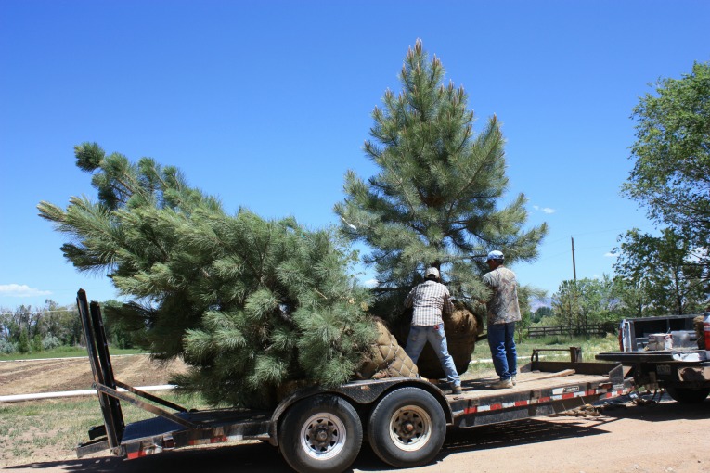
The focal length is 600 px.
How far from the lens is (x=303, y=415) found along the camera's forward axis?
6062mm

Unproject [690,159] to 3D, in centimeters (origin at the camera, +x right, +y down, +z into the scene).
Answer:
(1416, -328, 2553)

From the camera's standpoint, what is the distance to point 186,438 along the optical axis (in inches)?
235

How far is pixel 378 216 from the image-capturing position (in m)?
8.46

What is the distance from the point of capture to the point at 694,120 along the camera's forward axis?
83.0 feet

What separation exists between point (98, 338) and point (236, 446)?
2.65 metres

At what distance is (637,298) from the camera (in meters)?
32.9

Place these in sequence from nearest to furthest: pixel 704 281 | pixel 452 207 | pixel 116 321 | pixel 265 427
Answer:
pixel 265 427
pixel 116 321
pixel 452 207
pixel 704 281

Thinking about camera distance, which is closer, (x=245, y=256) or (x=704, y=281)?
(x=245, y=256)

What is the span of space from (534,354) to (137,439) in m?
6.02

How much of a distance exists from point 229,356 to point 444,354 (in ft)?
8.33

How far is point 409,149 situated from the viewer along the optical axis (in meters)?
8.64

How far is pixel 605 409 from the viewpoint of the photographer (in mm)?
9406

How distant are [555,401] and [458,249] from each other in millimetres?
2501

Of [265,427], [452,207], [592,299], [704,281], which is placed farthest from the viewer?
[592,299]

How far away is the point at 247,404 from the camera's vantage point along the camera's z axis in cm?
686

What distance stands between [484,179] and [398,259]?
1.62 meters

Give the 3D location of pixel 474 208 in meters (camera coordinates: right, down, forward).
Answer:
(1.72, -0.41, 8.66)

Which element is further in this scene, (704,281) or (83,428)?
(704,281)

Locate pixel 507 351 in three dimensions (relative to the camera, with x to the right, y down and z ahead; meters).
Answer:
(2.00, 1.51, 7.92)

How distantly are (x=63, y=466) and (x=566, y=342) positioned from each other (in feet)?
101

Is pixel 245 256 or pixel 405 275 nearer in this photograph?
pixel 245 256

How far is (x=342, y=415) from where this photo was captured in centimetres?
618
